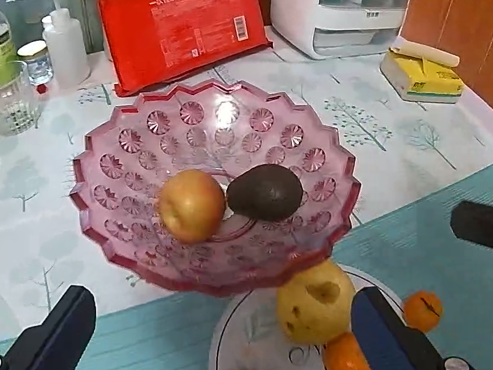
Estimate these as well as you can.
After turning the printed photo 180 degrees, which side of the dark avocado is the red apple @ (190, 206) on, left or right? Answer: Right.
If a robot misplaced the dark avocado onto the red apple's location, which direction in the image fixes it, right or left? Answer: Right.
